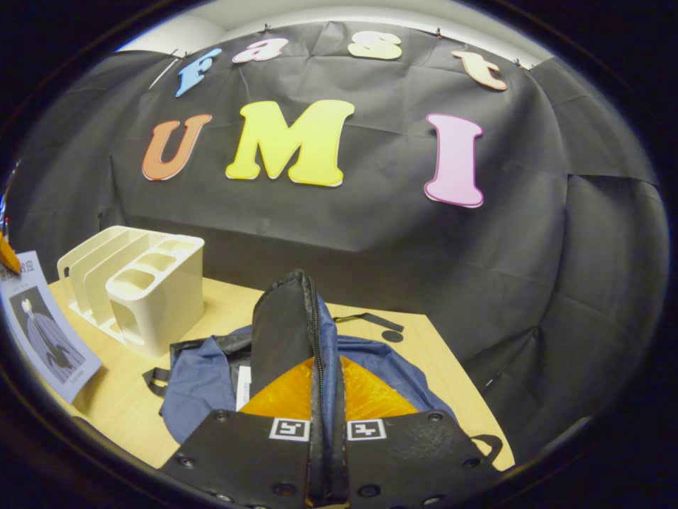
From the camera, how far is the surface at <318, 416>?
Approximately 0.070m
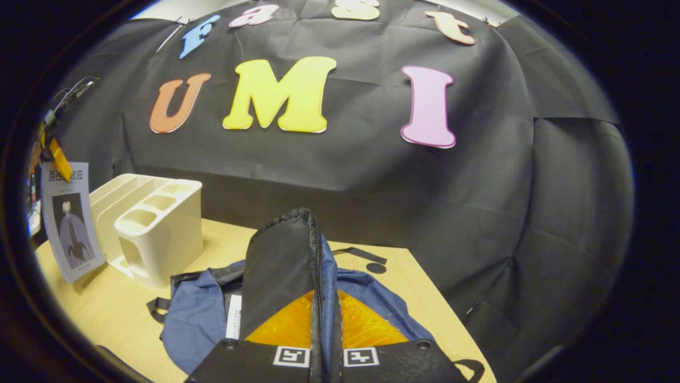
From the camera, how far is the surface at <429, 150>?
Approximately 0.537m
